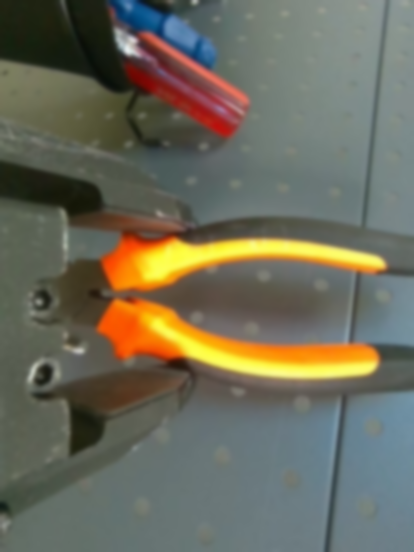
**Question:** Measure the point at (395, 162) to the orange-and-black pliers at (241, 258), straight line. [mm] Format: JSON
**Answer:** {"value_mm": 106}

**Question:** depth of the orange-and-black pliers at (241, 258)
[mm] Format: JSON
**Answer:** {"value_mm": 120}

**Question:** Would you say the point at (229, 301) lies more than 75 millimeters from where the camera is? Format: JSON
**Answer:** {"value": true}

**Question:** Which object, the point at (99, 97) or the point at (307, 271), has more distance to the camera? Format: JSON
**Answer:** {"value": "point at (99, 97)"}

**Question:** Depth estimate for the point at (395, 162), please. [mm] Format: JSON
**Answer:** {"value_mm": 168}

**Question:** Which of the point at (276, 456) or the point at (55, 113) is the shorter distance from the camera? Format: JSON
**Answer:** {"value": "point at (276, 456)"}

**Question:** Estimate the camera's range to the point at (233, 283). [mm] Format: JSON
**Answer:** {"value_mm": 156}

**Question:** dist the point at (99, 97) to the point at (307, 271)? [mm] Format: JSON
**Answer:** {"value_mm": 192}

